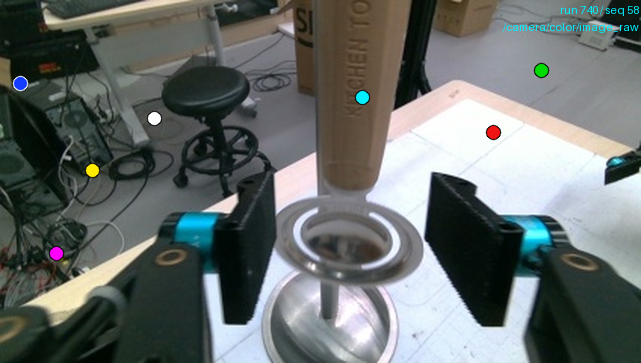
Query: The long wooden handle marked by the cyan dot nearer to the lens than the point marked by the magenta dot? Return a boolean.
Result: True
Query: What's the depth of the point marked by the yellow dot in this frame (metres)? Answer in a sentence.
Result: I'd say 1.46 metres.
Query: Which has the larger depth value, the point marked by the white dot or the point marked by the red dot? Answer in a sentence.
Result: The more distant is the point marked by the white dot.
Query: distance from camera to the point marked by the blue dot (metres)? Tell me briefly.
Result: 2.11 metres.
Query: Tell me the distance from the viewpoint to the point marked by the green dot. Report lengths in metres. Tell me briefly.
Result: 2.20 metres or so.
